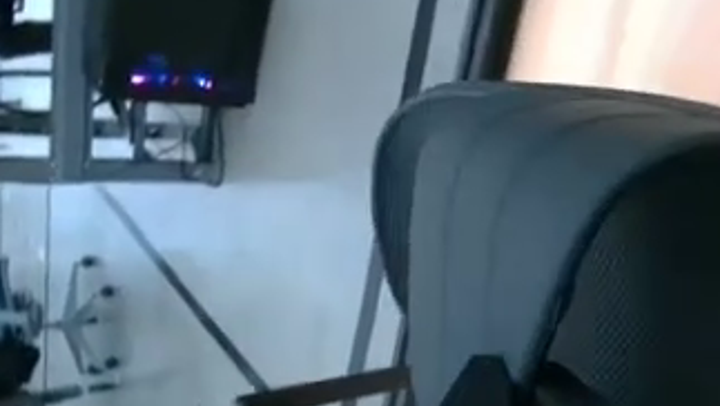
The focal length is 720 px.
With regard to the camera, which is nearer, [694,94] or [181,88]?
[694,94]

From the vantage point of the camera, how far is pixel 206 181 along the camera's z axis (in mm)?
2687

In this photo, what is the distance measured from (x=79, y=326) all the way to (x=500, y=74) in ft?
12.53

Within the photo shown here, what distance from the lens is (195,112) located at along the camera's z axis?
2700mm

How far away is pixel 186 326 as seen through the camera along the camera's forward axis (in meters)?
2.94

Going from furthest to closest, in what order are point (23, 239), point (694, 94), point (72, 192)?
1. point (23, 239)
2. point (72, 192)
3. point (694, 94)

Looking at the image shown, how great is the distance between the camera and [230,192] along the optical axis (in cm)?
261.2

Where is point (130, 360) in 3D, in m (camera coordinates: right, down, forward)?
(-1.064, 0.744, 3.499)

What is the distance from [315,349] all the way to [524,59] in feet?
6.24

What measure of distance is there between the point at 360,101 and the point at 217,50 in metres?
0.63

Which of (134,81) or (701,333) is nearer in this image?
(701,333)

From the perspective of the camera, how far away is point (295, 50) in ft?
7.32

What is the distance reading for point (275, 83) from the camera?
2340 mm

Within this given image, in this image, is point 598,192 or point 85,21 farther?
point 85,21

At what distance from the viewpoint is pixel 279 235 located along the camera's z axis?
233.5 centimetres

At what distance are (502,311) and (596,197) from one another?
2.4 centimetres

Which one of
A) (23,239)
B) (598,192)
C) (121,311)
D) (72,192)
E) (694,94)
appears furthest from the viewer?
(23,239)

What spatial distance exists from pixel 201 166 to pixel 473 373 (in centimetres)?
265.9

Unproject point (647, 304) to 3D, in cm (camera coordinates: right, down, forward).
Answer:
(6.2, 2.2, 14.8)

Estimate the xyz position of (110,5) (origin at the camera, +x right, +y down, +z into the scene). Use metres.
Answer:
(-0.691, -0.550, 2.184)

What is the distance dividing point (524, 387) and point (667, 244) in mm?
77

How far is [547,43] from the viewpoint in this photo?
33.3 centimetres

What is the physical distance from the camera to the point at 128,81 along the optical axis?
2.28 m
